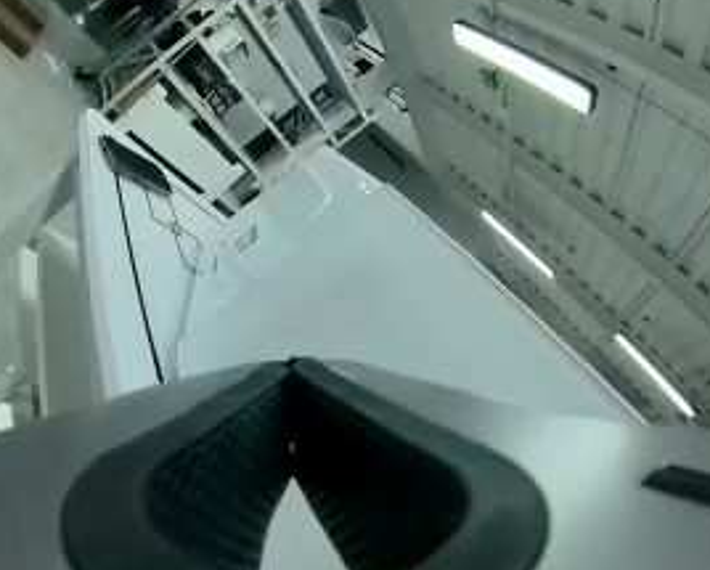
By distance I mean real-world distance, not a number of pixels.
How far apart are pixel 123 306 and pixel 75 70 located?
10.840 feet

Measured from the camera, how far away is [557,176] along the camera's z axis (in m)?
3.417

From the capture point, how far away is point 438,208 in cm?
464.2

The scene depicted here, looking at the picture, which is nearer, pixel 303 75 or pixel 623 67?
pixel 623 67

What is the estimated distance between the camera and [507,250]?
15.011 ft

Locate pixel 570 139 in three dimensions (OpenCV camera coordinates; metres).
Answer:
(1.728, -1.042, 2.892)

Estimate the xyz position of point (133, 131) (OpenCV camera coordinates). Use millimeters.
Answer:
(-448, -297, 688)

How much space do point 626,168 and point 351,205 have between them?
10.077 feet

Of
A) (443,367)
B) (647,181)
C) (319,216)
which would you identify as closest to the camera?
(443,367)

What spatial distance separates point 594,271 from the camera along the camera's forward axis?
391.6 cm

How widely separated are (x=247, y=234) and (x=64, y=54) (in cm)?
326.2

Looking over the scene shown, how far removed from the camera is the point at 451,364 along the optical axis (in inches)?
8.49

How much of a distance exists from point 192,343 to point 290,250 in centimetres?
11.7

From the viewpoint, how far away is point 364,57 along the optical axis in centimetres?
369.1

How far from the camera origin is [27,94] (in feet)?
5.320

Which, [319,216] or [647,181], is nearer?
[319,216]

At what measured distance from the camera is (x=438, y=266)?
10.03 inches

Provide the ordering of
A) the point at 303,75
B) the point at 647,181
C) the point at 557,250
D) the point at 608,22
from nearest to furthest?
the point at 608,22, the point at 647,181, the point at 303,75, the point at 557,250

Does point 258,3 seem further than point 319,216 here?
Yes

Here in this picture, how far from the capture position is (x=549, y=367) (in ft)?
0.625

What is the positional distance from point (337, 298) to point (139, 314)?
0.198 meters

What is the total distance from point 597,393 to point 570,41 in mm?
2579

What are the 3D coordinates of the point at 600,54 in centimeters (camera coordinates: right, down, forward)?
(143.4, -117.9, 188.0)
